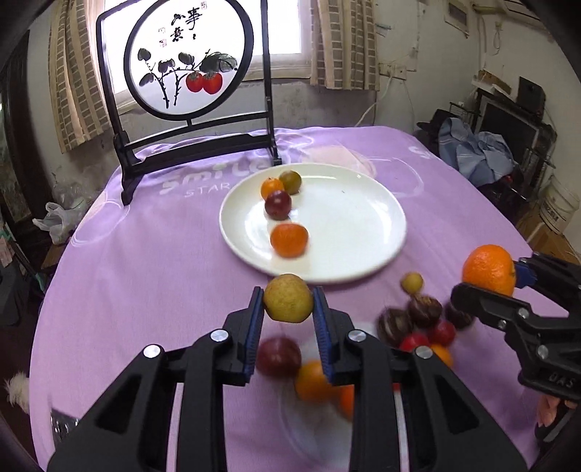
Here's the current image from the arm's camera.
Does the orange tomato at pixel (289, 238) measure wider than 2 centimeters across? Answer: Yes.
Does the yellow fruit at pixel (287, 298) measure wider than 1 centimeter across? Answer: Yes.
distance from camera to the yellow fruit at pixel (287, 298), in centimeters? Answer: 10.6 centimeters.
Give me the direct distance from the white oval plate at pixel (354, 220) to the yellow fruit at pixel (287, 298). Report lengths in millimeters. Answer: 240 millimeters.
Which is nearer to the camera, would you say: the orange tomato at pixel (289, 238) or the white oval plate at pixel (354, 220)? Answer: The orange tomato.
